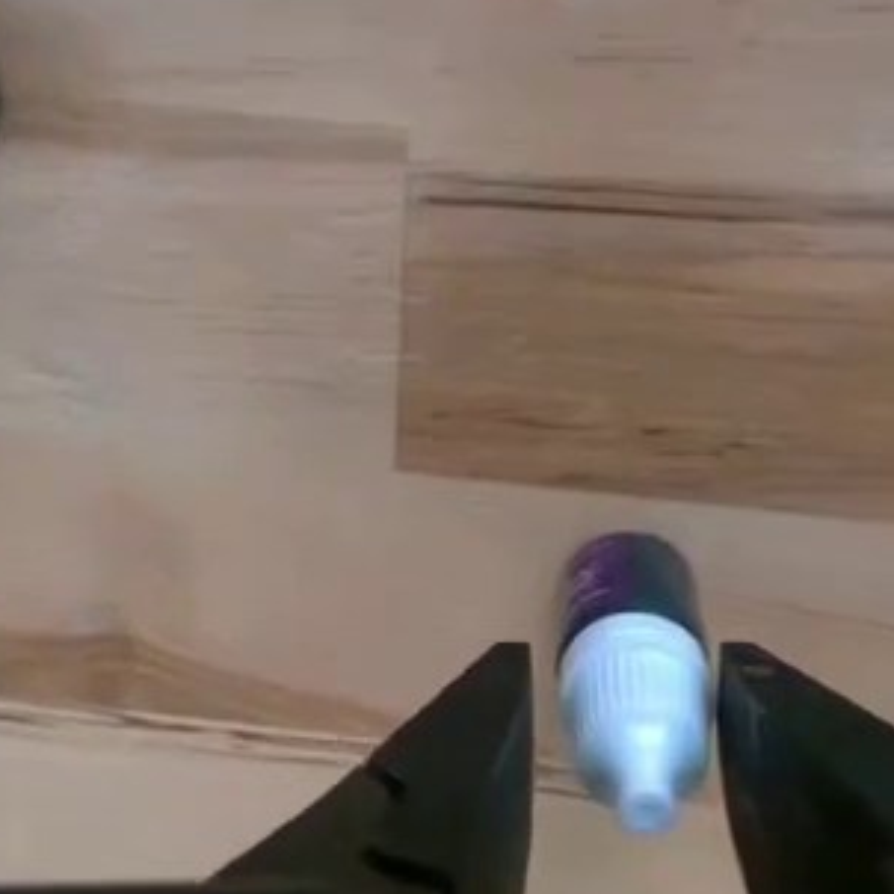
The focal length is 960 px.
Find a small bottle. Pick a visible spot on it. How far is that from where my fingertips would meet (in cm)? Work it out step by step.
Where the fingertips would meet: pixel (627, 678), depth ~ 10.9 cm
Small bottle: pixel (634, 670), depth ~ 10.1 cm
Forward = object depth - fingertip depth = 10.1 - 10.9 = -0.8 cm
Right of the fingertips ~ 0.0 cm
Down from the fingertips ~ -0.2 cm
Distance = sqrt(forward**2 + right**2 + down**2) = sqrt((-0.8)**2 + 0.0**2 + (-0.2)**2) = 0.8 cm
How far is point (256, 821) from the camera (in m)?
0.152
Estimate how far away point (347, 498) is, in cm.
13.0
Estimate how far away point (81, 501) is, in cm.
13.2
